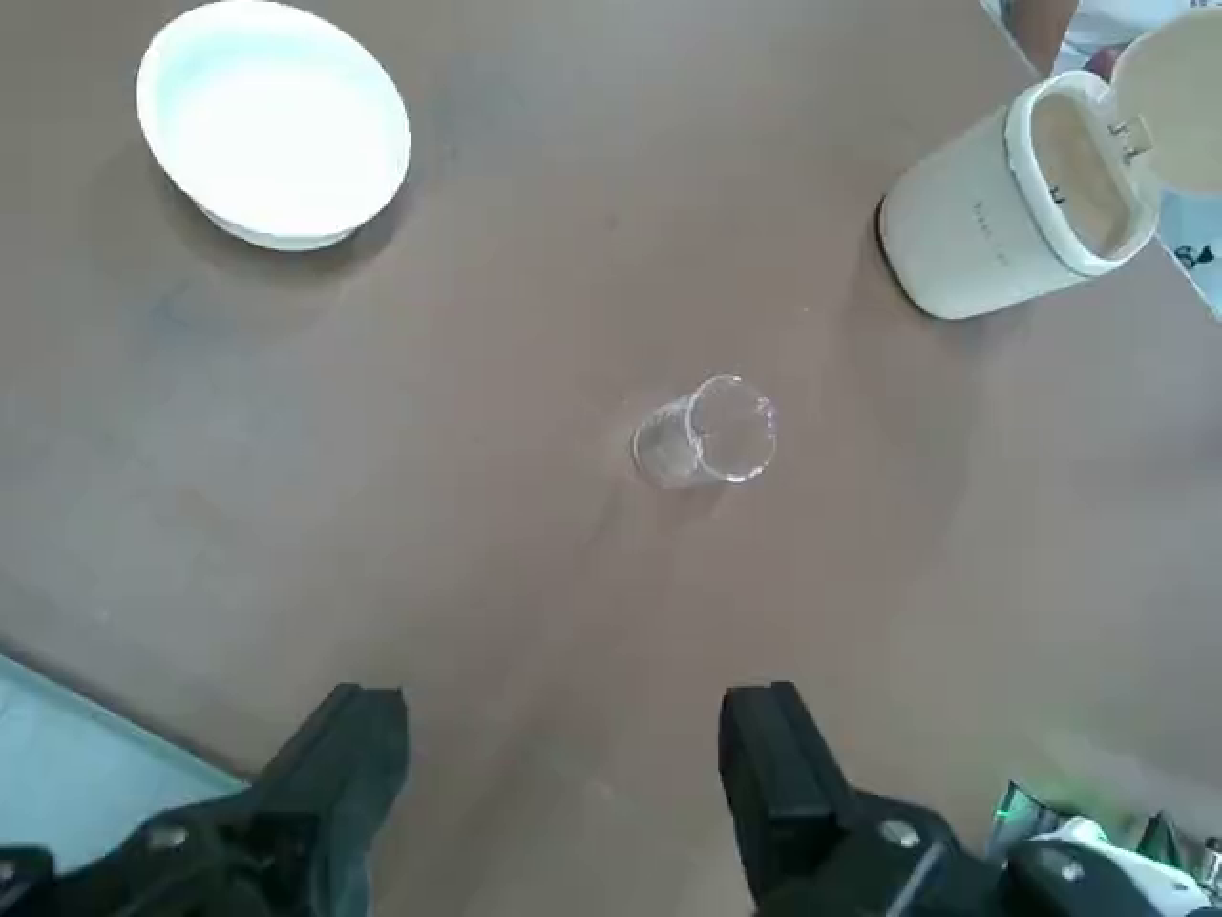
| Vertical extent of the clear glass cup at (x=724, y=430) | 5.6 cm |
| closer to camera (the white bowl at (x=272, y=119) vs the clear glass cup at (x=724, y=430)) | The white bowl |
